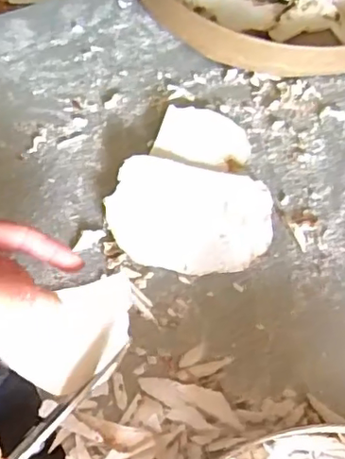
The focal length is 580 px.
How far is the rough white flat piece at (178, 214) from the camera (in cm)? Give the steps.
Opposite edges: (104, 199), (273, 236)
True size ≈ 13.8 cm
Size in the image = √((273 - 104)² + (236 - 199)²) = 173 px
Depth = focal length × true size / size in the image = 580 × 13.8 / 173 = 46.3 cm
